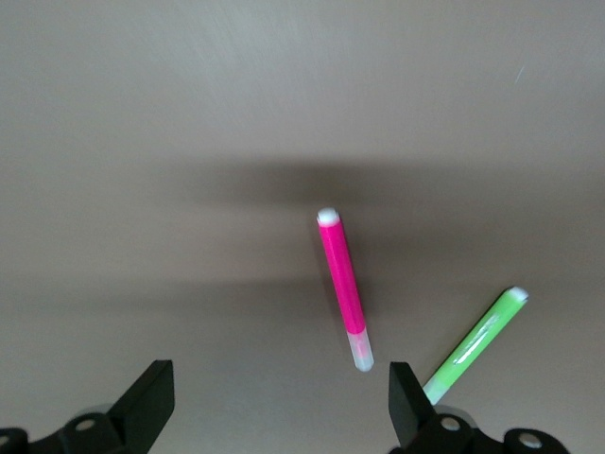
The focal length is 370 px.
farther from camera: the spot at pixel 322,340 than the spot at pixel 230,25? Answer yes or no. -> yes
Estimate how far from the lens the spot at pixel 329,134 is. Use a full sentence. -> Measured from the camera, the spot at pixel 329,134 is 24.7 cm away.
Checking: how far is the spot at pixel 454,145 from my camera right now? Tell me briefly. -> The spot at pixel 454,145 sits 25.2 cm from the camera.
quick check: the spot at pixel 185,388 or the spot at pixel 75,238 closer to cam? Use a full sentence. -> Between the spot at pixel 75,238 and the spot at pixel 185,388, the nearer to the camera turns out to be the spot at pixel 75,238.
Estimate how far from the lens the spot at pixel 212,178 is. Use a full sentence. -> Seen from the camera, the spot at pixel 212,178 lies at a depth of 25.3 cm.
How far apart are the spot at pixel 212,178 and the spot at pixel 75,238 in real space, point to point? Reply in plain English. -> Straight-line distance, the spot at pixel 212,178 to the spot at pixel 75,238: 11.2 cm.
